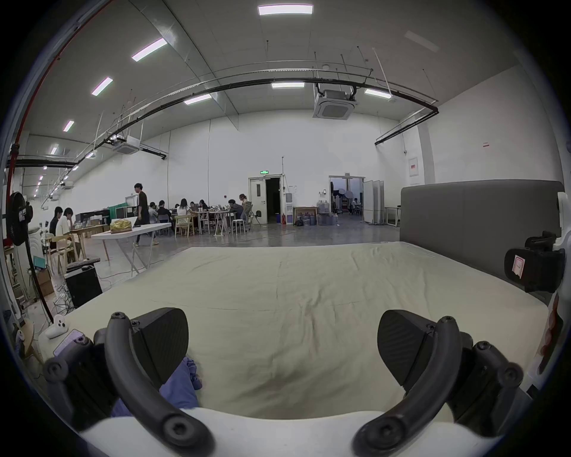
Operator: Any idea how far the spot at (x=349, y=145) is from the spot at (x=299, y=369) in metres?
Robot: 8.45 m
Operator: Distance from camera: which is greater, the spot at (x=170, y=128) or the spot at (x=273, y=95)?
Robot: the spot at (x=170, y=128)
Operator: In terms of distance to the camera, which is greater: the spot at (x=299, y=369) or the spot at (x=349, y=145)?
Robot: the spot at (x=349, y=145)
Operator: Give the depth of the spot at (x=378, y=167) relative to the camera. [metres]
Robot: 7.08 m
